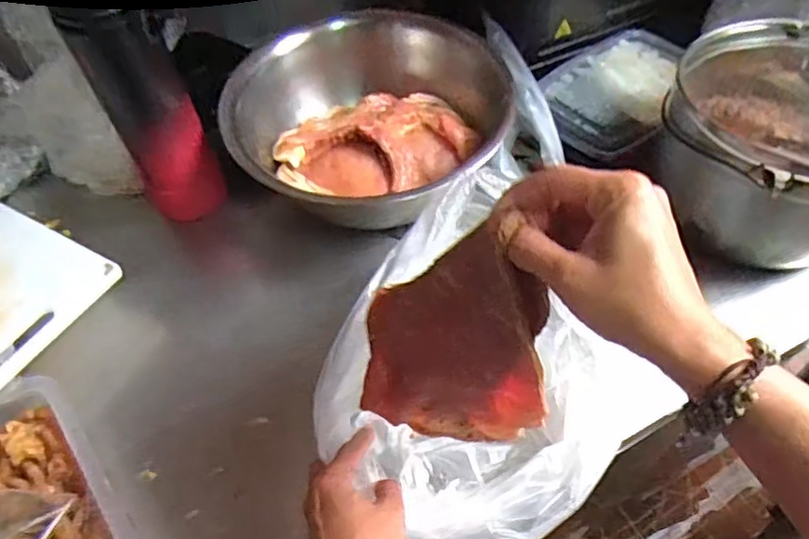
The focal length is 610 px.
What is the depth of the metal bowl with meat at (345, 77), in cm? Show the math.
Endpoints: (217, 120), (515, 120)
True span ≈ 29.2 cm
Span in pixels = 515 − 217 = 298 px
Depth = focal length × true span ÷ span in pixels = 610 × 29.2 ÷ 298 = 59.8 cm
